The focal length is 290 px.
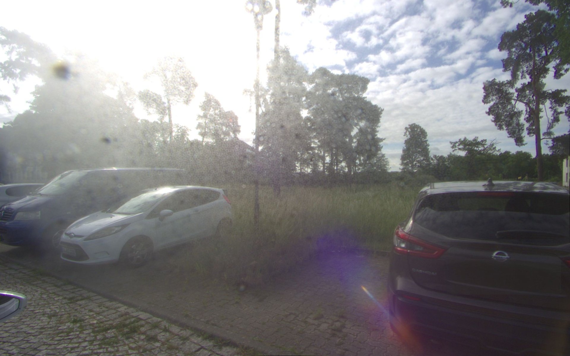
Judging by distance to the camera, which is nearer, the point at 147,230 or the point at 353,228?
the point at 147,230

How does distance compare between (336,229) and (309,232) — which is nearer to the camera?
(309,232)

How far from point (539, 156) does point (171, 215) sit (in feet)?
140

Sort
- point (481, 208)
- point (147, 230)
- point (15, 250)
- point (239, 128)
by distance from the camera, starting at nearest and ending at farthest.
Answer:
point (481, 208)
point (147, 230)
point (15, 250)
point (239, 128)

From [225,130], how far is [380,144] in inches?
1366

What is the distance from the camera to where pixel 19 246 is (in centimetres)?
691

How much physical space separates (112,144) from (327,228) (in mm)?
42136

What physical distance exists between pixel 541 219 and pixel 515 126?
1771 inches

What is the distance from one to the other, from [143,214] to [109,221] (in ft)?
1.93

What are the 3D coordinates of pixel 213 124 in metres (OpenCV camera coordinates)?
(-16.68, -13.28, 68.08)

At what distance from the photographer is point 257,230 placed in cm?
605

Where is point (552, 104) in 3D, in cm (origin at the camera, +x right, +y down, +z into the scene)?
(3205, -909, 3502)

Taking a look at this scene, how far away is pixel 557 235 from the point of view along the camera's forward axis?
2014 mm

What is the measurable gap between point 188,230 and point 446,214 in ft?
17.5

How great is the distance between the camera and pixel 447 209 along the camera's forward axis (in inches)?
115

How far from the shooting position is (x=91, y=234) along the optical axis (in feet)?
17.0

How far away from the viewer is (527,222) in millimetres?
3276

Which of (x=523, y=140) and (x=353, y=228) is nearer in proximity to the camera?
(x=353, y=228)

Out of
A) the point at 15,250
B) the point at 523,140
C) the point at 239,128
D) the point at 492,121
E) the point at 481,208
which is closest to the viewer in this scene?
the point at 481,208

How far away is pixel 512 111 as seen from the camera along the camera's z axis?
1511 inches

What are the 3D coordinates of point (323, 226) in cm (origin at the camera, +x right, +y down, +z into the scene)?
(95, 105, 732)

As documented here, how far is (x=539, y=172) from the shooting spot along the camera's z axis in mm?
33927

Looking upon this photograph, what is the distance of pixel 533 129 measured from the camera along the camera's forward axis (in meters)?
37.0
